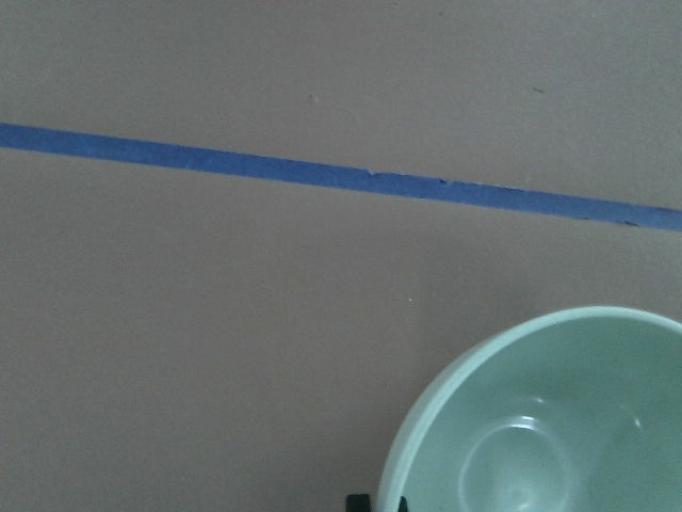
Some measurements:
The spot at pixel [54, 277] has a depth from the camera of 18.9 centimetres.
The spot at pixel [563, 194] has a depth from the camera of 21.7 centimetres.
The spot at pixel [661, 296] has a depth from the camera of 21.8 centimetres.
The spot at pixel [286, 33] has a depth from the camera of 21.1 centimetres.
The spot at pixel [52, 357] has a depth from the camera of 18.5 centimetres.
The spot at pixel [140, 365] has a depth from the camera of 18.9 centimetres.
